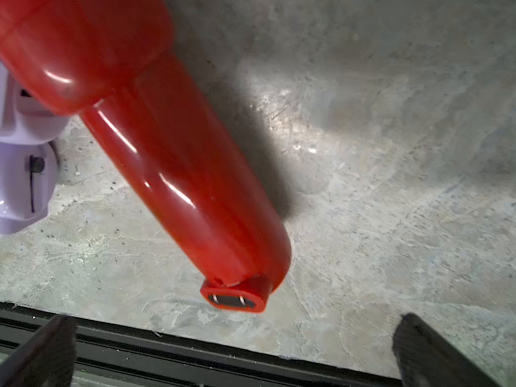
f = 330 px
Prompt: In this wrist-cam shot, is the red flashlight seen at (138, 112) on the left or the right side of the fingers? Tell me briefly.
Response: To line up with the red flashlight seen at (138, 112), the gripper must shift left.

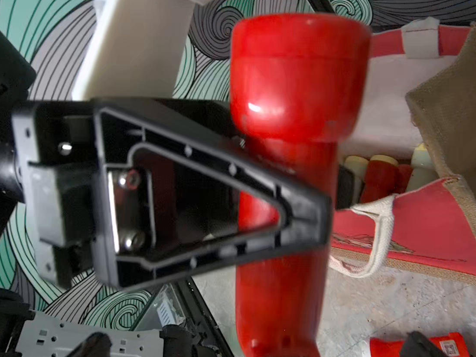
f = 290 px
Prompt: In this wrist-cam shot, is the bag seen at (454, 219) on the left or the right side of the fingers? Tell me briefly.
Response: To line up with the bag seen at (454, 219), the gripper must shift right.

